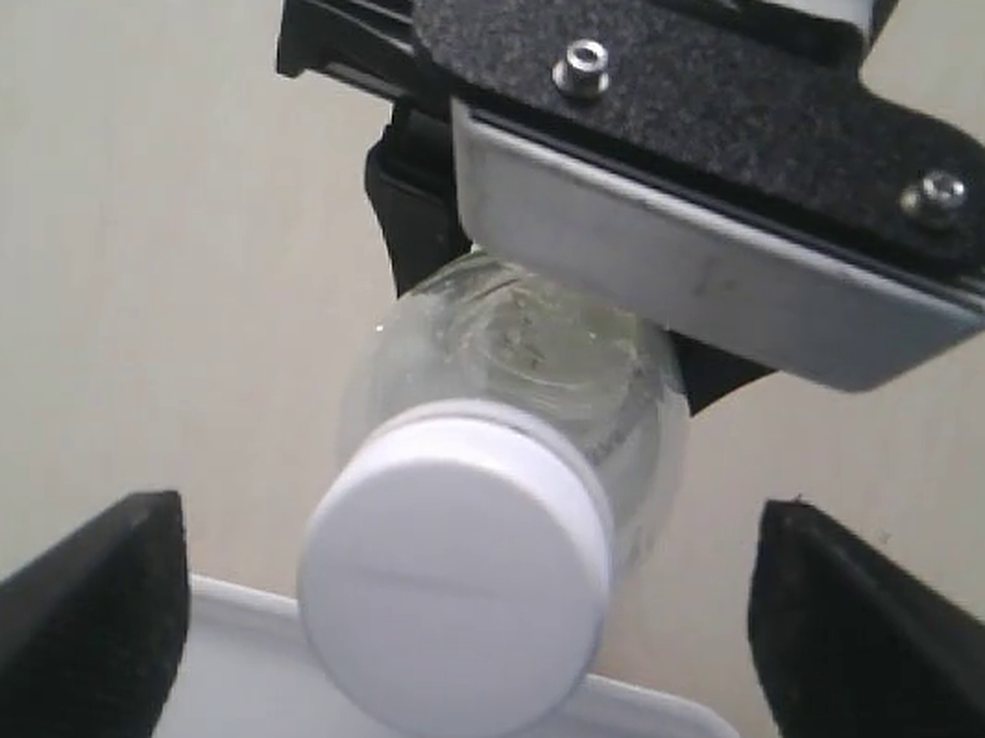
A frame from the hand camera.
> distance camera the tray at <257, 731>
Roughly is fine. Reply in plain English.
14 inches from the camera.
